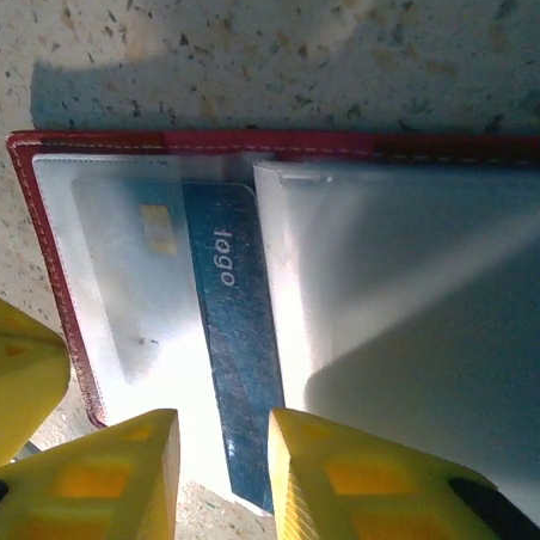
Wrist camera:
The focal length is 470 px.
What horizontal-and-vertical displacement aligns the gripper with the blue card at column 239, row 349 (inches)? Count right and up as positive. [0.1, 0.3]
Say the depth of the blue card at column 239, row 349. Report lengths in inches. 4.2
